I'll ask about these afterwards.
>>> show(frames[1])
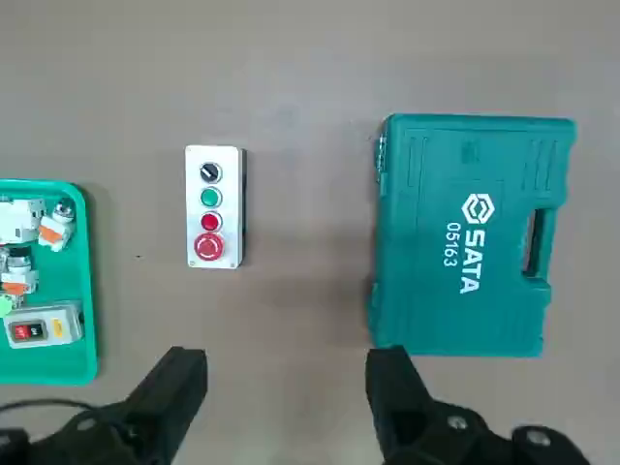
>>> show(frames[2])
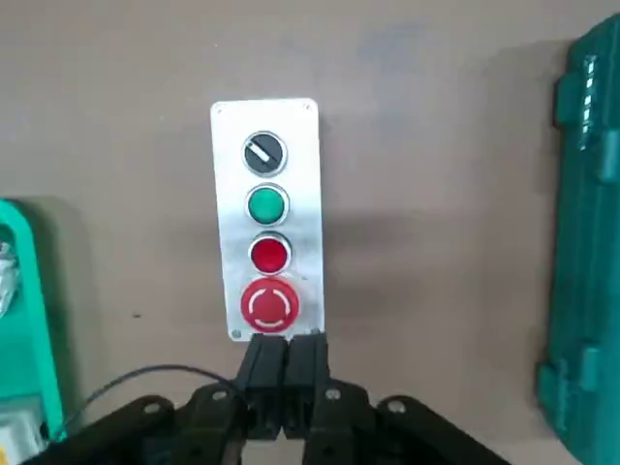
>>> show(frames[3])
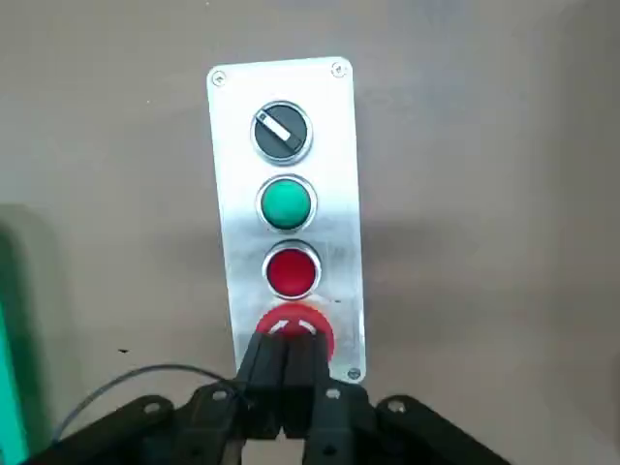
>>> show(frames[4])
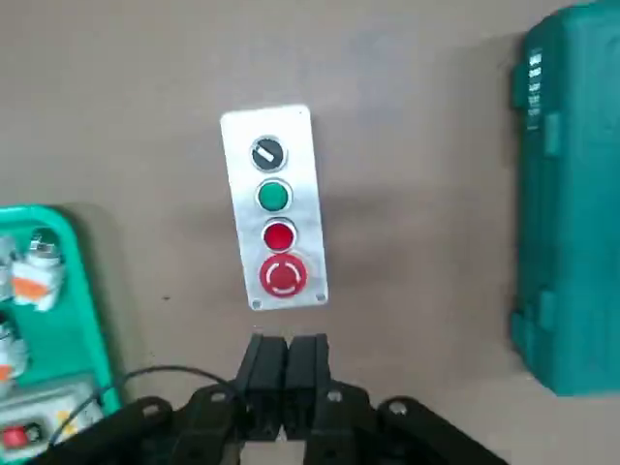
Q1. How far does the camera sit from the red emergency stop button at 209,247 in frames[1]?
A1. About 50.7 centimeters.

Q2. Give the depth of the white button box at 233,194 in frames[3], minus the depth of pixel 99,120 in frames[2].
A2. -12.6 centimeters.

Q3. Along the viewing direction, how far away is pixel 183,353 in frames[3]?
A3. About 27.6 centimeters.

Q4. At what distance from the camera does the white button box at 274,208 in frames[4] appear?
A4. About 30.1 centimeters.

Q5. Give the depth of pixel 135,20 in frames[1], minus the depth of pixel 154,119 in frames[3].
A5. 28.0 centimeters.

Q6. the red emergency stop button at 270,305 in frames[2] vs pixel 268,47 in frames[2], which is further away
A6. Pixel 268,47 in frames[2].

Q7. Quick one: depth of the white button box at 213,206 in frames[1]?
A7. About 50.8 centimeters.

